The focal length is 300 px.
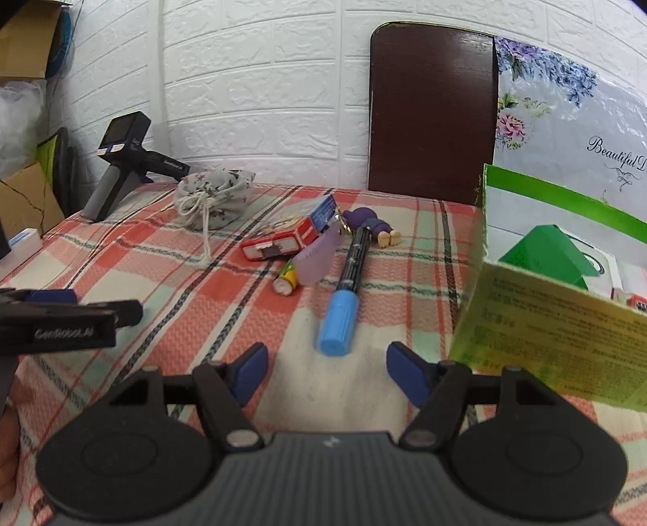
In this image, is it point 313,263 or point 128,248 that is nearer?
point 313,263

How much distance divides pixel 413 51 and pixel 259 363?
391mm

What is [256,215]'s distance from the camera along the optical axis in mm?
318

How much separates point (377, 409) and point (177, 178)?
468mm

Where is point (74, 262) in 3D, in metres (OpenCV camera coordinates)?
(-0.297, -0.019, 0.252)

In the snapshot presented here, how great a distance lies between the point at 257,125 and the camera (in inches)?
16.11

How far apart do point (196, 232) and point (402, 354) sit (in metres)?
0.249

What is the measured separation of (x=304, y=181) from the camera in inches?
17.45

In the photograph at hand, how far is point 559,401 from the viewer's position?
0.061 meters

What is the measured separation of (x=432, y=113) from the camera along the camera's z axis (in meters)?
0.330

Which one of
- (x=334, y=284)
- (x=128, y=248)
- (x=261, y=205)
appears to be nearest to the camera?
(x=334, y=284)

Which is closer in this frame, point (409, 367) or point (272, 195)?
point (409, 367)

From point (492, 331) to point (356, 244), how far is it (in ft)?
0.430

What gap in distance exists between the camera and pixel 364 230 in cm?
25.9

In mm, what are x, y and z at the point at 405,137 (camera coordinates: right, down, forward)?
(97, -186, 359)

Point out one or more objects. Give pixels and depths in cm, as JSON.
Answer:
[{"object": "green box", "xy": [566, 308], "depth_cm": 10.4}, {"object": "blue-capped marker", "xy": [344, 300], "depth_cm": 17.9}, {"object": "battery", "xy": [286, 281], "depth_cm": 20.1}]

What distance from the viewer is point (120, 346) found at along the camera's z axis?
0.520ft

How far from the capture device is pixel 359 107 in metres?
0.365
